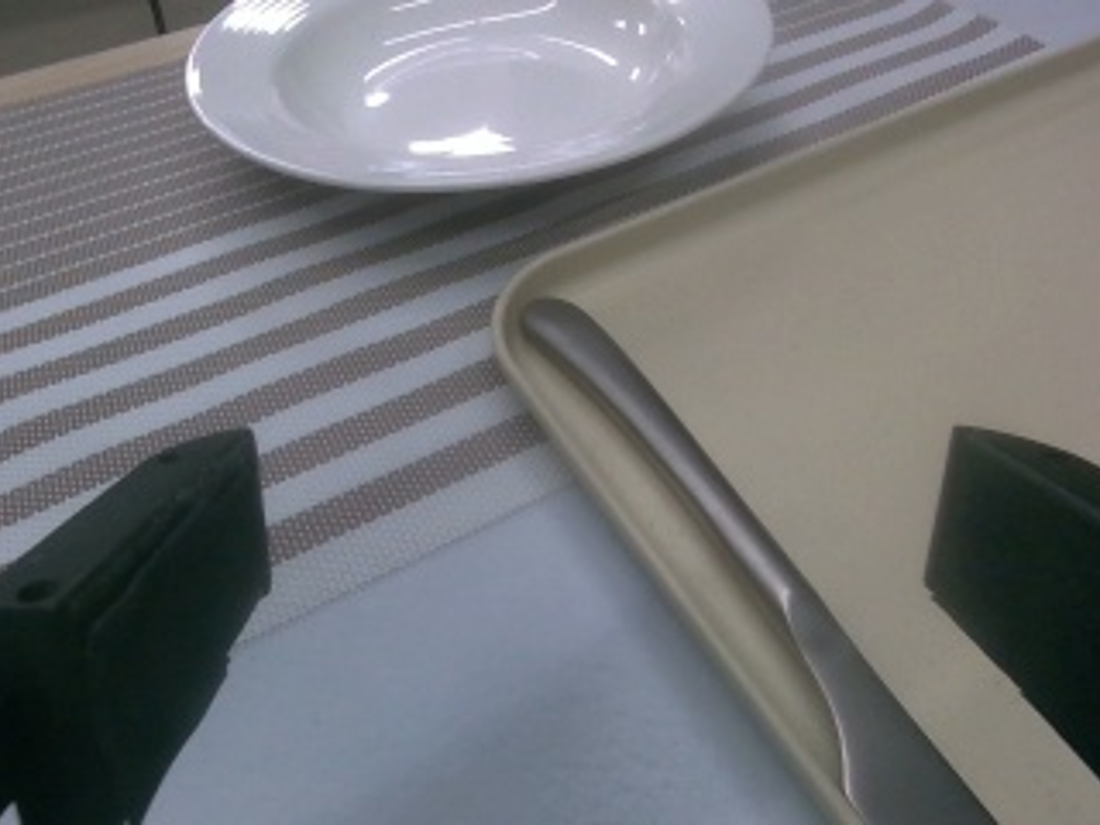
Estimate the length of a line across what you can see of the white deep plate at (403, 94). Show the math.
Actual span ≈ 18.1 cm
Opposite edges: (190, 96), (733, 96)
Span in the image = 733 - 190 = 543 px
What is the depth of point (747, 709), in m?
0.14
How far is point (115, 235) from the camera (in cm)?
26.1
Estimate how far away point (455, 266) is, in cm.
23.8
